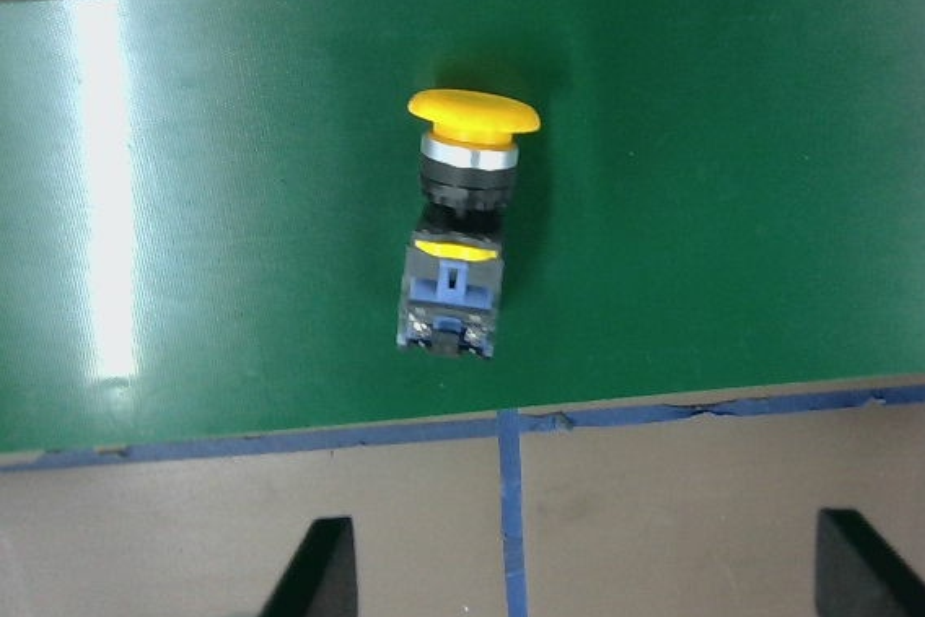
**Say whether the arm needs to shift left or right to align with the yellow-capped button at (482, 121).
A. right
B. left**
B

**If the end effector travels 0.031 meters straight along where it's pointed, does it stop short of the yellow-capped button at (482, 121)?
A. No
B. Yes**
B

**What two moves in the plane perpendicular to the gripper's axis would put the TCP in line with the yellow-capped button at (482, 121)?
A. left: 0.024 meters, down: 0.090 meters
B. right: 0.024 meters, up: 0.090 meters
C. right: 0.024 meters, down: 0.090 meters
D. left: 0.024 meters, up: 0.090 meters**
D

